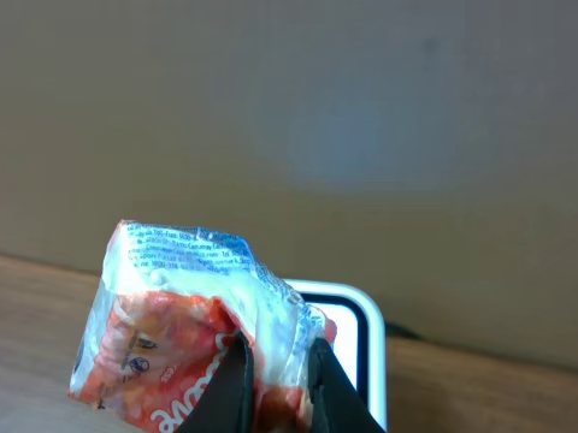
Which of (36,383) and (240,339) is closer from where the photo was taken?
(240,339)

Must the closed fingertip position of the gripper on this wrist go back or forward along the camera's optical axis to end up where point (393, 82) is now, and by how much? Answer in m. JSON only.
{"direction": "forward", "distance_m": 0.093}

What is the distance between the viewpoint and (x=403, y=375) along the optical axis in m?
0.273

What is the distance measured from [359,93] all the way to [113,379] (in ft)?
0.536

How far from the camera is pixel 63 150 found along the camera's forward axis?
27.1cm

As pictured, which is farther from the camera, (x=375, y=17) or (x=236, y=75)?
(x=236, y=75)

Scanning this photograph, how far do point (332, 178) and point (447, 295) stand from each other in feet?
0.374

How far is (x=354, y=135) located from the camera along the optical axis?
210mm

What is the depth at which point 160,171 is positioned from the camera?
260 millimetres

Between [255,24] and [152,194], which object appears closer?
[255,24]

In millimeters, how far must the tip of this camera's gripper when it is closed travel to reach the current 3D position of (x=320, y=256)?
177

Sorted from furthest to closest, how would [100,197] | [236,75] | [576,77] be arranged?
1. [100,197]
2. [236,75]
3. [576,77]

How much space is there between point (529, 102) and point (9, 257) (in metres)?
0.443

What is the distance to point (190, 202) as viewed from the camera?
0.270 m

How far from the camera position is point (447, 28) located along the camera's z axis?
16.8cm

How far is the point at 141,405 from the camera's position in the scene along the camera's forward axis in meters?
0.098

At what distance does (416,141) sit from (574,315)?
0.512ft

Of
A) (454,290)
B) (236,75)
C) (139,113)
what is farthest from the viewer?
(454,290)

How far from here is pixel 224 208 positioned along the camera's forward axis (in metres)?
0.266

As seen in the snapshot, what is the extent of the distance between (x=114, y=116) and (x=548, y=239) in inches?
10.42

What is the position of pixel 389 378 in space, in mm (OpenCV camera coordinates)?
(70, 113, 272)

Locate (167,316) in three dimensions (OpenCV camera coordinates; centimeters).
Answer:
(-2.6, 2.2, 8.5)

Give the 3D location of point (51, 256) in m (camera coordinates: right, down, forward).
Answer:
(-0.221, 0.037, 0.356)

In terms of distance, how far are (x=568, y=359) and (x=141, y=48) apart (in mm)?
336

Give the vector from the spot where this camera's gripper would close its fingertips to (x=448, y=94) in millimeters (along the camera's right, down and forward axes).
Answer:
(77, -92, 90)

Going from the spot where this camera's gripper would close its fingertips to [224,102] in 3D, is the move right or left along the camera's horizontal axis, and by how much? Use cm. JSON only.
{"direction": "left", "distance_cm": 3.4}

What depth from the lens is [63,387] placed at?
0.269m
